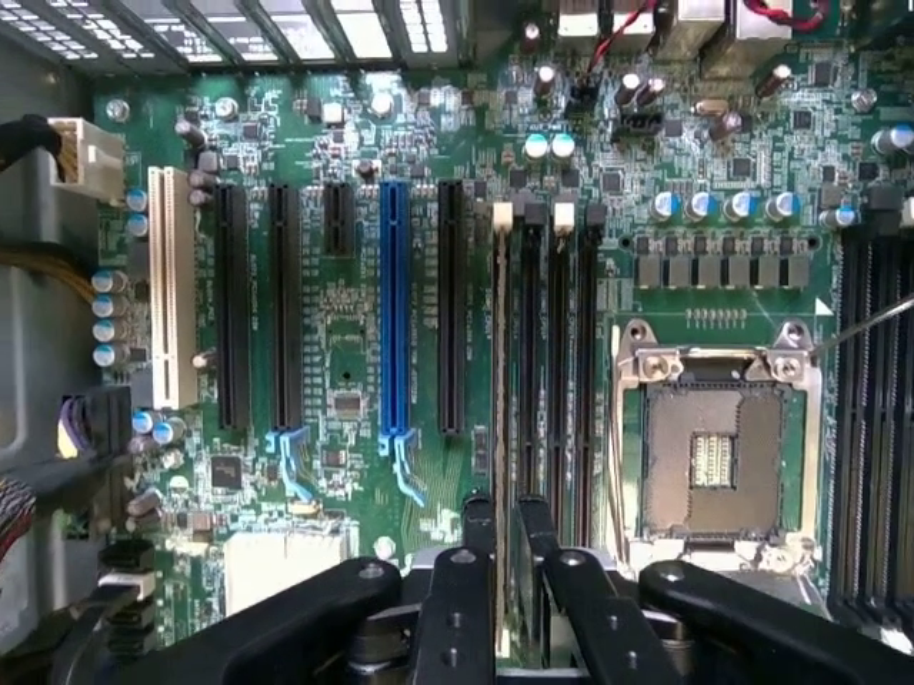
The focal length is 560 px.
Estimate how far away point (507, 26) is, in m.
0.197
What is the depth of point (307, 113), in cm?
20.5
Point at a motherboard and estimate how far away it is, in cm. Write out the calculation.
Pixel: (394, 293)
Edges: (95, 351), (841, 293)
Apparent size = √((841 - 95)² + (351 - 293)²) = 748 px
True size ≈ 27.2 cm
Distance from the camera = focal length × true size / apparent size = 560 × 27.2 / 748 = 20.4 cm
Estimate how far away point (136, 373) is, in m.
0.212
